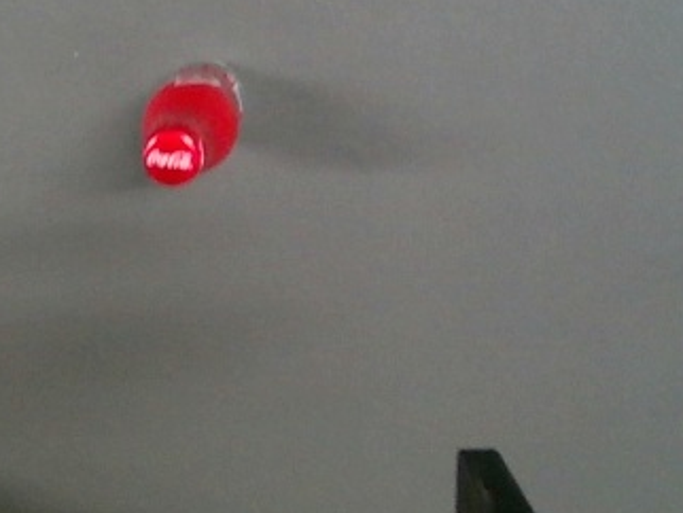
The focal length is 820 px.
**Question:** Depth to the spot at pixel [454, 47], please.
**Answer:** About 53.4 centimeters from the camera.

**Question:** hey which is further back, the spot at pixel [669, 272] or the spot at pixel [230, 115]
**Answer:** My answer is the spot at pixel [669, 272].

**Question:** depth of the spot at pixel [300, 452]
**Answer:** About 62.0 centimeters from the camera.

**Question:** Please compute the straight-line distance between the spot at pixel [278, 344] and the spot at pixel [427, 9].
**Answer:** Roughly 25.3 centimeters in a straight line.

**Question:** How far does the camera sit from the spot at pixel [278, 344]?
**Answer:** Around 59.0 centimeters.

